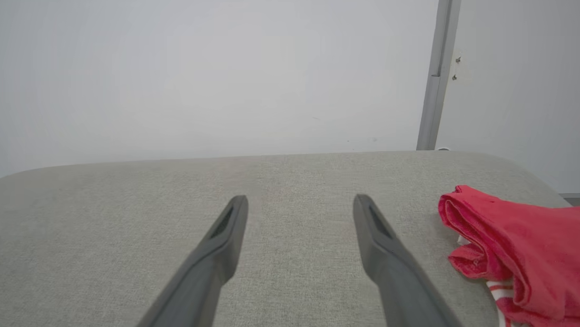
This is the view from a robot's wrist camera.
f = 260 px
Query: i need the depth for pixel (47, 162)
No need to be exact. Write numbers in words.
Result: Seventy-four centimetres
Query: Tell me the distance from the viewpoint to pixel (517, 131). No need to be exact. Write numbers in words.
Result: Sixty-five centimetres
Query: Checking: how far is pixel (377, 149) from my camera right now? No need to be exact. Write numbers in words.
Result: Sixty-five centimetres
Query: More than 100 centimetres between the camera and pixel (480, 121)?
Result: No
